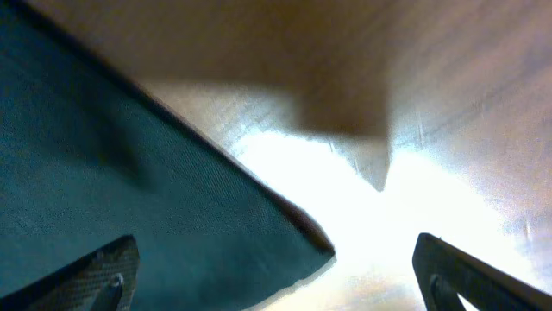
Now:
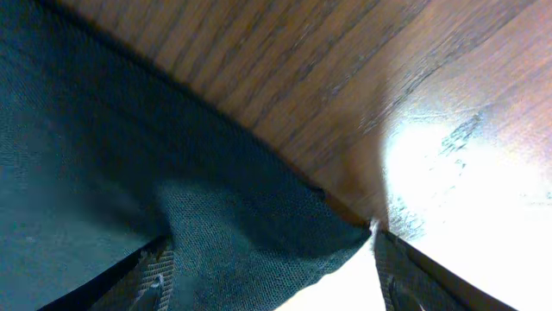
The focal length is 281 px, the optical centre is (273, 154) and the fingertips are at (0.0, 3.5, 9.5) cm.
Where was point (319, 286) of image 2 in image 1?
[299, 296]
